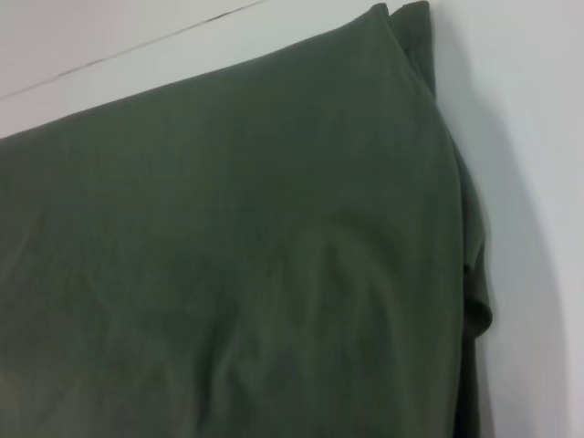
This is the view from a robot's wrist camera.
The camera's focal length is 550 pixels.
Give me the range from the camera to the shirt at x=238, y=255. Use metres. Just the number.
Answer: 0.279
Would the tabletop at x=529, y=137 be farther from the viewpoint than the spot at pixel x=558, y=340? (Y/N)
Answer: Y
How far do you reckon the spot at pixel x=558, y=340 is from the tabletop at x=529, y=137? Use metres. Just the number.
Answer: 0.088
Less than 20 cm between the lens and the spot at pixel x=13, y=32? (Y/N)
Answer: N
